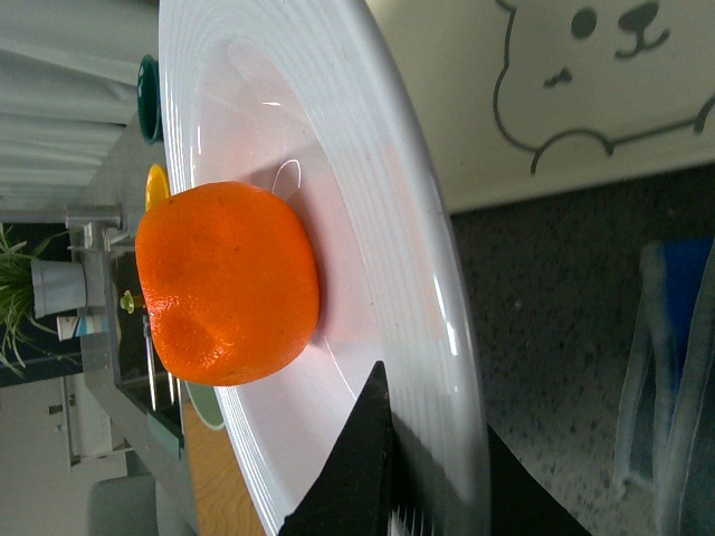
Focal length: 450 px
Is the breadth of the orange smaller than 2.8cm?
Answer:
No.
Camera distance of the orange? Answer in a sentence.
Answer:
That's 13.9cm.
